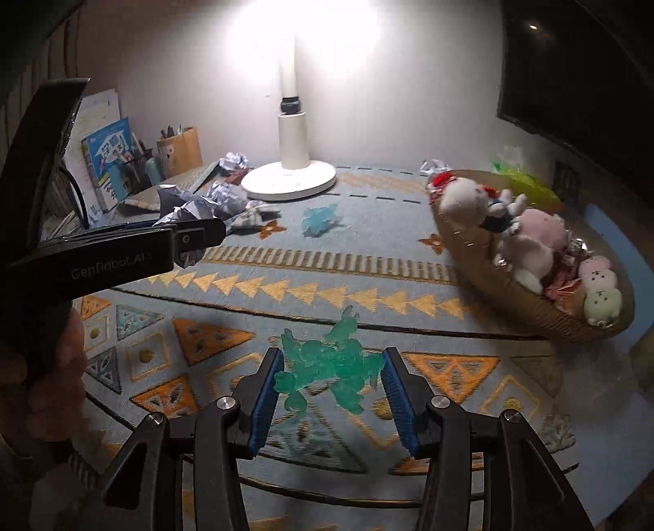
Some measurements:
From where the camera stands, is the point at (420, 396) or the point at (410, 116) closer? point at (420, 396)
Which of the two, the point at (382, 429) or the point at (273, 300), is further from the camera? point at (273, 300)
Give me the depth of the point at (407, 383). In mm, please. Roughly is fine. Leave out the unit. 86
